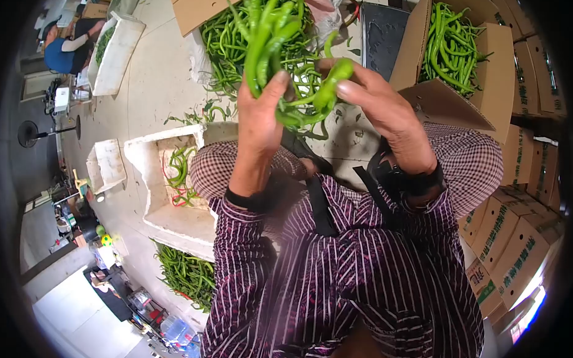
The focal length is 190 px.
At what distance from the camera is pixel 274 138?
0.255 meters

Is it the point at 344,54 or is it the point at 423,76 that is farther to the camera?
the point at 344,54

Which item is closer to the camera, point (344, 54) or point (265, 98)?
point (265, 98)

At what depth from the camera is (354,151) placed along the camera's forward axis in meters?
0.660

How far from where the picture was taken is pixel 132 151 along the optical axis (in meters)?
0.740

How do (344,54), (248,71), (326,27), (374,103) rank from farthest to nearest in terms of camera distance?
(344,54) > (326,27) > (248,71) > (374,103)

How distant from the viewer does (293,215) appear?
0.406m

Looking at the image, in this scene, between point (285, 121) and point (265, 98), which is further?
point (285, 121)

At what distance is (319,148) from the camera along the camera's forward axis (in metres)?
0.693

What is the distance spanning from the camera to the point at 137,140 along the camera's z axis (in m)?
0.637

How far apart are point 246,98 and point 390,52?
0.528 m

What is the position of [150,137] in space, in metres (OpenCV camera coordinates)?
(-0.530, -0.155, 0.589)

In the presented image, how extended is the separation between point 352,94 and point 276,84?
0.093 metres

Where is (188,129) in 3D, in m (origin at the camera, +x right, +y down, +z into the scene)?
(-0.304, -0.151, 0.517)

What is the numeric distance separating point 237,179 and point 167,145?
0.826 m

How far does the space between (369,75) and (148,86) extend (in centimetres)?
123.5

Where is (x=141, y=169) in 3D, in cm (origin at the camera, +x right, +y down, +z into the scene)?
(-77.3, -3.8, 79.3)

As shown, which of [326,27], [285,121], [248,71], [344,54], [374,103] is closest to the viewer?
[374,103]

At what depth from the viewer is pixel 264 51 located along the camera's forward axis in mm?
180

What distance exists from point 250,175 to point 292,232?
0.620 feet

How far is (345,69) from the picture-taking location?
16.8 cm

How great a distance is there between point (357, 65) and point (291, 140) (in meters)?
0.434

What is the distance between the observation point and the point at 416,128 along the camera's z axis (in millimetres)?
185
